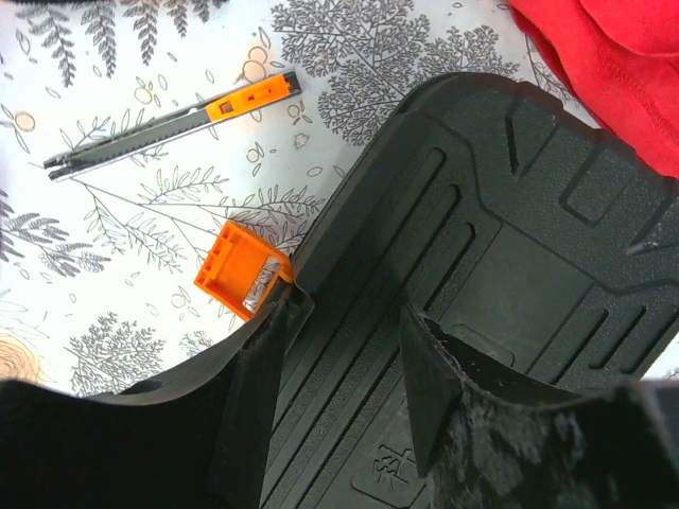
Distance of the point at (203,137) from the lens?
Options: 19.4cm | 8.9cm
19.4cm
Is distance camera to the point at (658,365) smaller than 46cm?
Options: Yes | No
Yes
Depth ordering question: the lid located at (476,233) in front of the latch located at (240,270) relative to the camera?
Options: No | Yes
Yes
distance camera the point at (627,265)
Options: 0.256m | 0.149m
0.149m
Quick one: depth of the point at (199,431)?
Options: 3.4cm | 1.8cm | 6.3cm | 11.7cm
6.3cm
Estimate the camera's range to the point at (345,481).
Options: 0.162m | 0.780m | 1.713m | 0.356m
0.162m
